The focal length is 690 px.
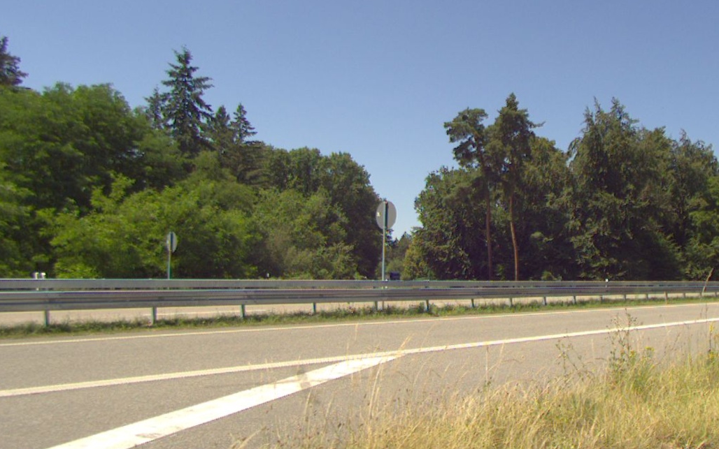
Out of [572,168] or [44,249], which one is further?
[572,168]

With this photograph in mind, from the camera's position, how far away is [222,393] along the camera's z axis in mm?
6773

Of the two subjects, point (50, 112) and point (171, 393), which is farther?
point (50, 112)

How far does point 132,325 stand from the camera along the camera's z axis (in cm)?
1223

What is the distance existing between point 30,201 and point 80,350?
3976cm

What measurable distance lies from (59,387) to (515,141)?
232ft

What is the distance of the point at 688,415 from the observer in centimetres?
489

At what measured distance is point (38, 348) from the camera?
376 inches

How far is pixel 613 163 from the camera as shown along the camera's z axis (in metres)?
73.4

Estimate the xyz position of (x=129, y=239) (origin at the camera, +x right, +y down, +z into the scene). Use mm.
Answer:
(-13778, 933, 43140)

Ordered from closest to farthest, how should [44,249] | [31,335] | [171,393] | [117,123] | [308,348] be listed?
[171,393], [308,348], [31,335], [44,249], [117,123]

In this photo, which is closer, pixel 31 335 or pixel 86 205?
pixel 31 335

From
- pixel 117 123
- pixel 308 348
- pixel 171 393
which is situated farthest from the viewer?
pixel 117 123

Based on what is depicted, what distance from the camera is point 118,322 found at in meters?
12.6

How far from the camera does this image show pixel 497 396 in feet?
17.8

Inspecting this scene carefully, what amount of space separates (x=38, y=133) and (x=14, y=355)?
40799mm

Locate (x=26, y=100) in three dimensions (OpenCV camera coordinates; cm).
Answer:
(-2059, -736, 4580)

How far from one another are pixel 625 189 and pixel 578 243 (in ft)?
26.2

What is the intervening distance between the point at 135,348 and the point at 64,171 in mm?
41279

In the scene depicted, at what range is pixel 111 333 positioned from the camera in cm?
1124

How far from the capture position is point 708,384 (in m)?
6.00

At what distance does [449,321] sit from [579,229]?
6310 centimetres

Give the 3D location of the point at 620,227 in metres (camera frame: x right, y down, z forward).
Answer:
(28.48, 0.37, 73.17)
